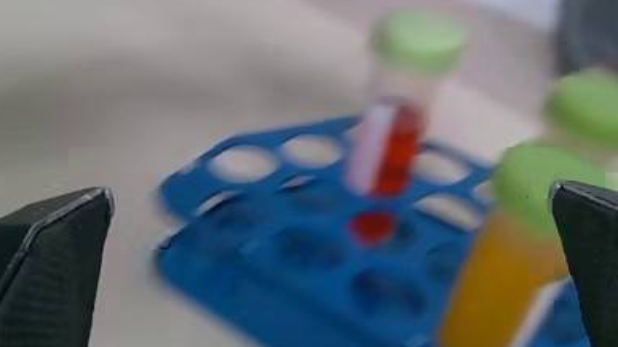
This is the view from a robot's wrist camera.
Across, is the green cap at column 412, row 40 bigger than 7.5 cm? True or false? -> false
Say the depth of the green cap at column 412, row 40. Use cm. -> around 23.8 cm
